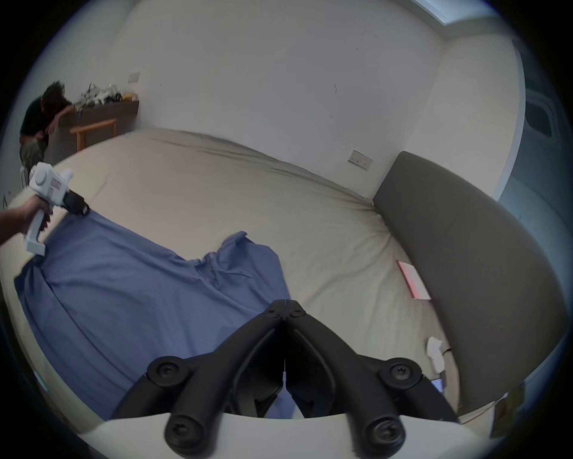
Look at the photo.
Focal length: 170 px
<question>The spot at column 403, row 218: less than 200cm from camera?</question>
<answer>Yes</answer>
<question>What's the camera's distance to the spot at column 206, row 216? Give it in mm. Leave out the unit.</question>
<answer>447</answer>
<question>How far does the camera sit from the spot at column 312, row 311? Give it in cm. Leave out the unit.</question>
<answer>34.0</answer>
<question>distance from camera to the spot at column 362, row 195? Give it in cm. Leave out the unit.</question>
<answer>128.4</answer>
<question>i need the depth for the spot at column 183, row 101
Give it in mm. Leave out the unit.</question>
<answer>907</answer>
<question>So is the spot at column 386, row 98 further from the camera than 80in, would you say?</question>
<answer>No</answer>
